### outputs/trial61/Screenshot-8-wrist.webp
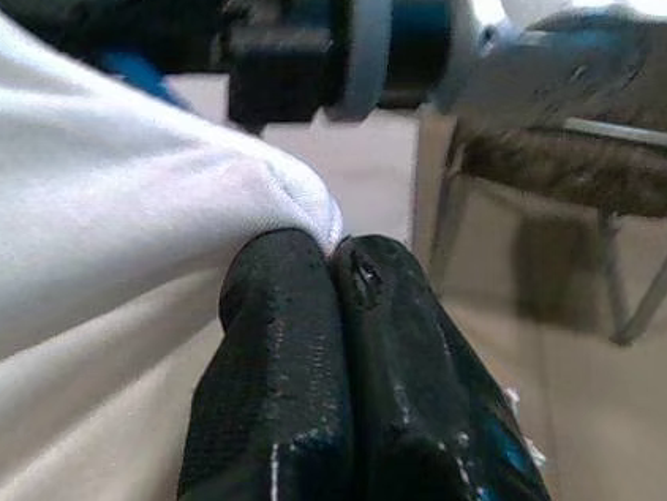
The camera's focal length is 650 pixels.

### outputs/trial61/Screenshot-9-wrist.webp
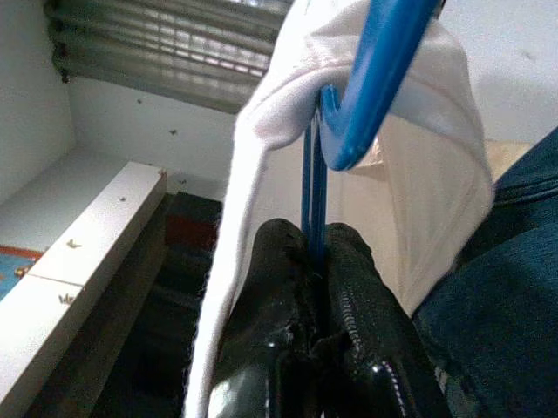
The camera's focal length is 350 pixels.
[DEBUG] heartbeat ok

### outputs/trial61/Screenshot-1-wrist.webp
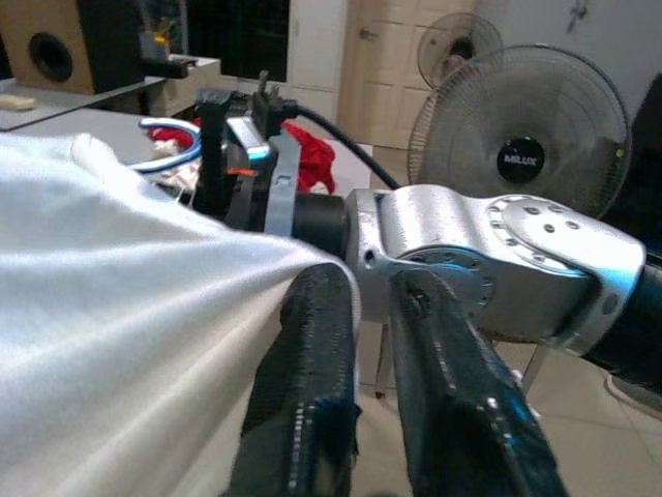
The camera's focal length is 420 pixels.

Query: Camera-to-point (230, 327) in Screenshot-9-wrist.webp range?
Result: 62 millimeters
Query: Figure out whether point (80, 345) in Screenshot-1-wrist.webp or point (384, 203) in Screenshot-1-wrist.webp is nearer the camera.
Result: Point (80, 345) in Screenshot-1-wrist.webp
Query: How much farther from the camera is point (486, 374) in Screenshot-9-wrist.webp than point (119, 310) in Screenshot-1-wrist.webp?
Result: 54 millimeters
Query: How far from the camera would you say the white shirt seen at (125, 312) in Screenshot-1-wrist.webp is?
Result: 90 millimeters
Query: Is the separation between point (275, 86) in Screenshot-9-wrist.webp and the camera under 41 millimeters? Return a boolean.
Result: False
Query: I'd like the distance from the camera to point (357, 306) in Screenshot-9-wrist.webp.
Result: 62 millimeters
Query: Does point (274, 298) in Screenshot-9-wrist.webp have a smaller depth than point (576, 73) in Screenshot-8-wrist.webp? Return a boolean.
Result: True
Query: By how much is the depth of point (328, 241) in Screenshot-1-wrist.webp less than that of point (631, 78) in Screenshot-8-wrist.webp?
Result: 39 millimeters
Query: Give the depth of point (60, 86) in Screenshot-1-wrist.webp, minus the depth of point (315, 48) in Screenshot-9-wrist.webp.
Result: 892 millimeters
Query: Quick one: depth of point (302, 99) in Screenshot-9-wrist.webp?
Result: 75 millimeters
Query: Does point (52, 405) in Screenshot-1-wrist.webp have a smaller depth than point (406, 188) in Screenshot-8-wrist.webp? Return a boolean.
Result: True
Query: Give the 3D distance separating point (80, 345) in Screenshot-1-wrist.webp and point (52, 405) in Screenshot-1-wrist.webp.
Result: 12 millimeters
